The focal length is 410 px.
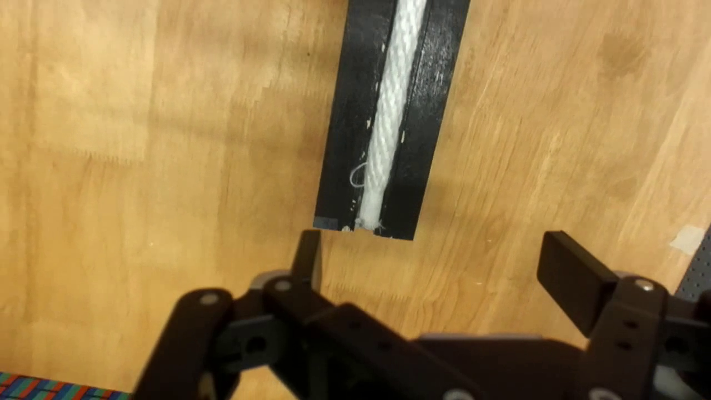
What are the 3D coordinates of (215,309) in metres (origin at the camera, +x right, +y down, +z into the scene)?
(-0.036, 0.027, 0.102)

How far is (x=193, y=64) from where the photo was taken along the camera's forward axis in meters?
0.287

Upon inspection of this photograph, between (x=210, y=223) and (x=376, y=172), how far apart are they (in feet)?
0.499

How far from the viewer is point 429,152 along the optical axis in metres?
0.252

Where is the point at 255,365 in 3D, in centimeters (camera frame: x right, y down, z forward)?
(-2.9, 4.6, 11.6)

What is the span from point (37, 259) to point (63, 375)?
0.366 ft

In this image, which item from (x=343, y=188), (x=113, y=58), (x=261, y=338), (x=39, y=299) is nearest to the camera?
(x=261, y=338)

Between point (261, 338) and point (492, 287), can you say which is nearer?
point (261, 338)

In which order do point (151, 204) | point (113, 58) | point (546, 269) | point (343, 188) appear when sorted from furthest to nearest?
point (151, 204), point (113, 58), point (343, 188), point (546, 269)

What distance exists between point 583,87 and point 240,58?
25.1cm

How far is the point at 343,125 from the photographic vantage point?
24.6cm

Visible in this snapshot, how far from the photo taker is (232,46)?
28.5cm

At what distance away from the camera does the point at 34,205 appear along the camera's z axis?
313 millimetres

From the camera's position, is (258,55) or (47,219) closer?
(258,55)

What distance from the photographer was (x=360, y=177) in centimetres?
25.6

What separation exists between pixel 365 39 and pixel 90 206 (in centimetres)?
24.5

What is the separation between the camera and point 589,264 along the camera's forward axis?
130mm

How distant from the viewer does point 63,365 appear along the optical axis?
0.356 m

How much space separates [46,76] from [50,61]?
0.038 ft

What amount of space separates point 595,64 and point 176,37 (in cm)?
29.9

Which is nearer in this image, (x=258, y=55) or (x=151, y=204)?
(x=258, y=55)

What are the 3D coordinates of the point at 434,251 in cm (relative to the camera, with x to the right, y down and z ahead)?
(6.4, 4.1, 33.7)

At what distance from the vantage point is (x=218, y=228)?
324 mm
